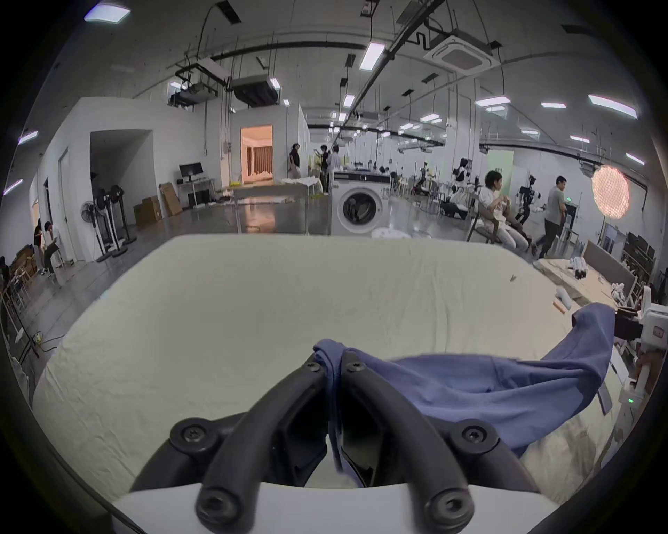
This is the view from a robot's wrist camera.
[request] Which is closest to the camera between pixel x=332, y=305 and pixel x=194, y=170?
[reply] pixel x=332, y=305
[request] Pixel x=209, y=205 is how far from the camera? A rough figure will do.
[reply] 15 feet
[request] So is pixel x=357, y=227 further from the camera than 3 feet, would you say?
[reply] yes
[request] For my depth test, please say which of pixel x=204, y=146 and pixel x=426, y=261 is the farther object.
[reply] pixel x=204, y=146
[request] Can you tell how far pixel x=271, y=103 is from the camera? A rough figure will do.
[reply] 15 feet
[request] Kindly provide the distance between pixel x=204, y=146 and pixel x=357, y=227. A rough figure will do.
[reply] 20 feet
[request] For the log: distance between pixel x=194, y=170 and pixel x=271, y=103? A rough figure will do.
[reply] 11 feet
